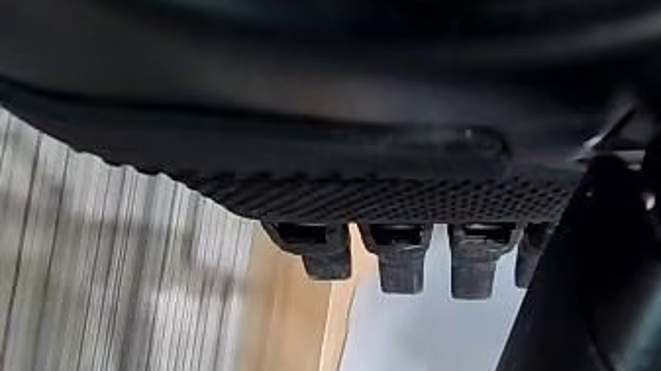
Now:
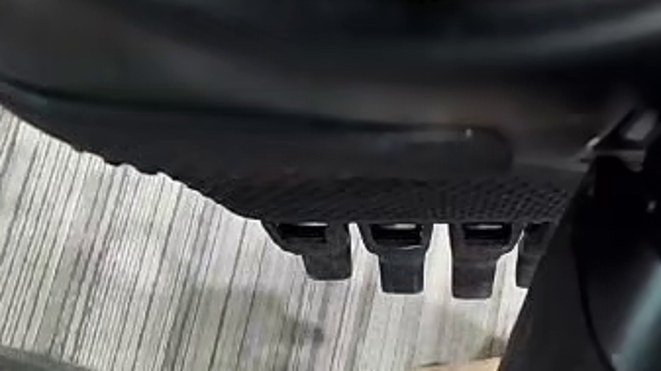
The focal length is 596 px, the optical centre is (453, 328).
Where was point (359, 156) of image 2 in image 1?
on the gripper
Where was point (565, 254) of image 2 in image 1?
on the gripper
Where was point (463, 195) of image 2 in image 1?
on the gripper
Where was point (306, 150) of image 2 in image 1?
on the gripper
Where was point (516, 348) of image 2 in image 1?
on the gripper
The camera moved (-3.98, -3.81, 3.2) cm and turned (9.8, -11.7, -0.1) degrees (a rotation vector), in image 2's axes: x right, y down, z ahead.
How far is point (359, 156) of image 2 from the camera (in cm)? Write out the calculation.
Match in image 1: it moves with the camera, so can't triangulate
Estimated depth: about 6.6 cm
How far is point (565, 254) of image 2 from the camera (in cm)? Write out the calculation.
Match in image 1: it moves with the camera, so can't triangulate
Estimated depth: about 6.7 cm
